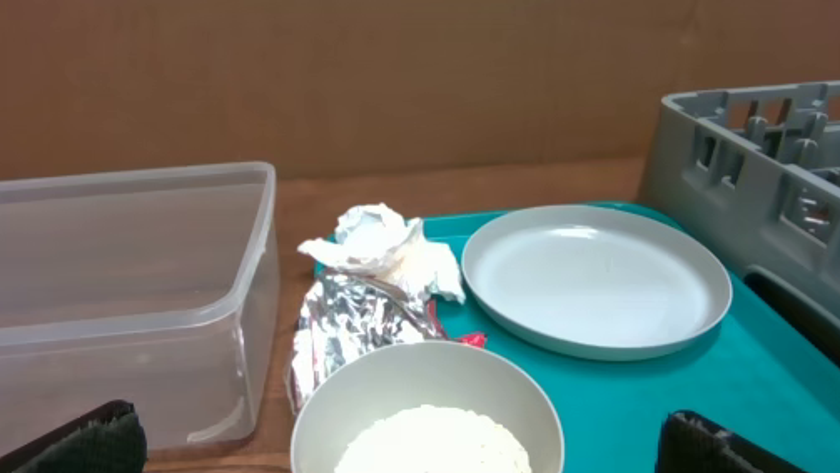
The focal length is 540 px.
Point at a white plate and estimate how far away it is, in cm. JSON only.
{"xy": [595, 281], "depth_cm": 41.5}
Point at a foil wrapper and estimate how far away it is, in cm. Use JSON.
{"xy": [361, 315], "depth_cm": 32.5}
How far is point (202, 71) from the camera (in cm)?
56.8
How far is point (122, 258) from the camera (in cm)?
41.4
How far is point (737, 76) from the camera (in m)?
0.594
